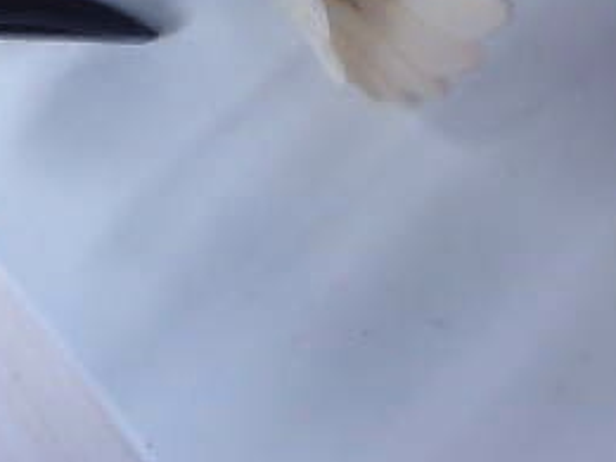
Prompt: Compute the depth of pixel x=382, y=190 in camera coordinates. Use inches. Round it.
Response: 10 in

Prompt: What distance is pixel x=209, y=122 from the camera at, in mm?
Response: 269 mm

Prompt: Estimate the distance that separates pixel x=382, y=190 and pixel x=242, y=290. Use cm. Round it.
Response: 4 cm

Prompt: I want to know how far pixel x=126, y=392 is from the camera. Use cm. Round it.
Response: 25 cm

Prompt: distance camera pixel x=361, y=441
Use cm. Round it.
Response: 23 cm

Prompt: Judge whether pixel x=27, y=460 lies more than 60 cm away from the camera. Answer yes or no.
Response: no

